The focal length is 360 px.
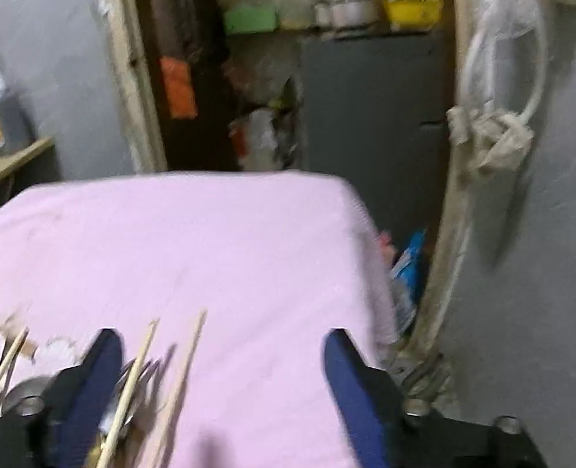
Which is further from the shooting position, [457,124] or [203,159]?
[203,159]

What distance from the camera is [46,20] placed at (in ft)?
1.781

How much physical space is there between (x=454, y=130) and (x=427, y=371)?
2.324 feet

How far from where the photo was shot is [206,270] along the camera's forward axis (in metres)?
0.277

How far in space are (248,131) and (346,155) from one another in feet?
2.100

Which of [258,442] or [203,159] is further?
[203,159]

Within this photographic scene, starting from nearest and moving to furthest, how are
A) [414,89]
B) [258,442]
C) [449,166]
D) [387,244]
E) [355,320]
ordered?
[258,442], [355,320], [449,166], [414,89], [387,244]

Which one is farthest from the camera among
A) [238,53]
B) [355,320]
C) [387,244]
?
[238,53]

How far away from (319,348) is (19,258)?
0.967ft

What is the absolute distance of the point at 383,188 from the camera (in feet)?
3.819

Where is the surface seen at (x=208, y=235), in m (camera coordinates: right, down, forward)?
(-0.071, 0.001, 0.316)

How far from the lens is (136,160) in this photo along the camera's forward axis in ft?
2.428

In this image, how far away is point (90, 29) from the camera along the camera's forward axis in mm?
570

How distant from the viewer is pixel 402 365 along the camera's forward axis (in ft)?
3.358

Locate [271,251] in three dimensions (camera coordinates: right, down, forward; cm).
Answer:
(-1.4, 1.4, 29.8)

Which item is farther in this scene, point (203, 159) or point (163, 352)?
point (203, 159)

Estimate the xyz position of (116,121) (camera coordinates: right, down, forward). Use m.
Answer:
(-0.364, -0.249, 0.686)

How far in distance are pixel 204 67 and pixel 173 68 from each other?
0.129 meters

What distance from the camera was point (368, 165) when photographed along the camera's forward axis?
1.122 m

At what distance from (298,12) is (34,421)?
2015 millimetres

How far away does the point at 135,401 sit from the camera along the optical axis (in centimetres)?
17.4

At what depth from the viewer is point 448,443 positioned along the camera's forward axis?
66 mm

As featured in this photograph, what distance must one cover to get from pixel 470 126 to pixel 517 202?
24.3 centimetres
